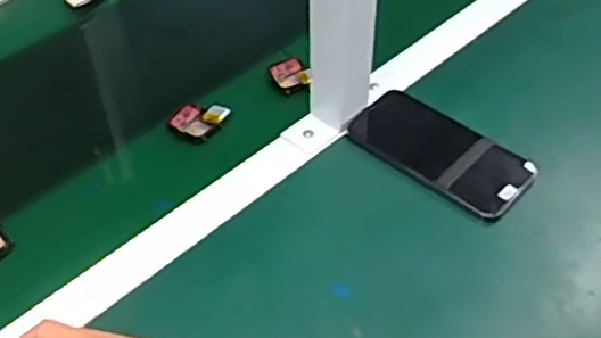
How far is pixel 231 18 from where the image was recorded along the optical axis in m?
0.957

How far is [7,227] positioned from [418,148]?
14.29 inches

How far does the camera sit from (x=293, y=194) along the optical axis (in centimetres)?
60.9

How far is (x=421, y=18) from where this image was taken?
927mm

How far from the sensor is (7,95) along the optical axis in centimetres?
116.6

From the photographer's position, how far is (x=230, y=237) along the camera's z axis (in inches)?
22.91

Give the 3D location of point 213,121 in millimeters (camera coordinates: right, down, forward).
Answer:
(-81, -44, 660)

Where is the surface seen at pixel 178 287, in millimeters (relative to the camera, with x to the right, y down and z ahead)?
(-96, 93, 557)

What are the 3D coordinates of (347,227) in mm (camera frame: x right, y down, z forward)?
(38, 47, 587)

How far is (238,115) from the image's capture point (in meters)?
0.665

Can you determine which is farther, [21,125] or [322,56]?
[21,125]

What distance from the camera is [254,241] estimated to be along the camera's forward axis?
1.906ft

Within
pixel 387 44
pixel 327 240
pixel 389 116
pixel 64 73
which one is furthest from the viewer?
pixel 64 73

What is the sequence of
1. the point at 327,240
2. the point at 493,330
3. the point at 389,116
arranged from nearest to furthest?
the point at 493,330
the point at 327,240
the point at 389,116

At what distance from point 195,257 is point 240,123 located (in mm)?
147

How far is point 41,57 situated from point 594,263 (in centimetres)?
90.6

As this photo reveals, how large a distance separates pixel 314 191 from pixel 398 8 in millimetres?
410

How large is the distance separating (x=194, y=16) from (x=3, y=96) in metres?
0.413

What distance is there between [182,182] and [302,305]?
0.161 m

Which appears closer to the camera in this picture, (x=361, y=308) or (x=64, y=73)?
(x=361, y=308)

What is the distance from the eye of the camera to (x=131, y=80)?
0.986 meters

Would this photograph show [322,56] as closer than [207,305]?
No

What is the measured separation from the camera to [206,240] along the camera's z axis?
1.897 ft
